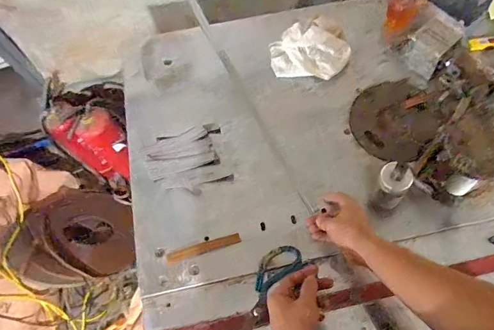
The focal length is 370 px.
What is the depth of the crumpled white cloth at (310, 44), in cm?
78.5
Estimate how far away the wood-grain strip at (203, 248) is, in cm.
69.3
